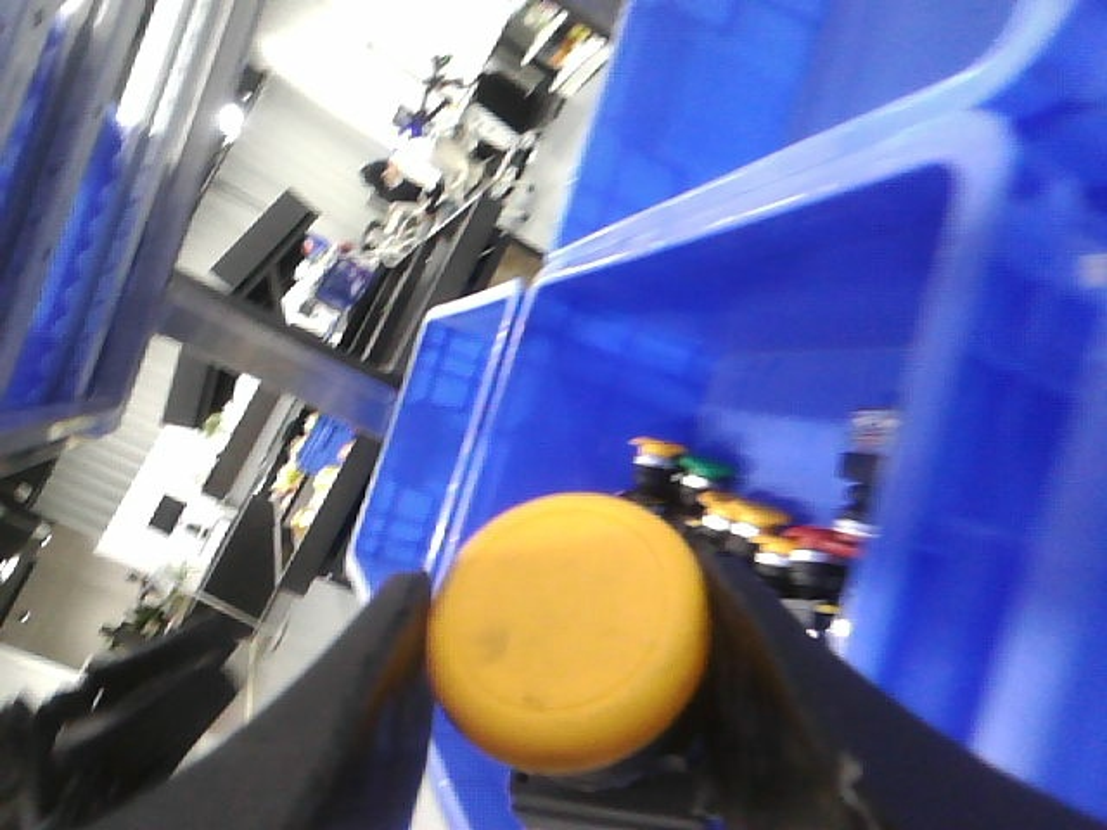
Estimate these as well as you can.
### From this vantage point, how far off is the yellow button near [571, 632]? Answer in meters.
roughly 0.106 meters

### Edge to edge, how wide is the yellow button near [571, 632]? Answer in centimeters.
roughly 3.4 centimeters

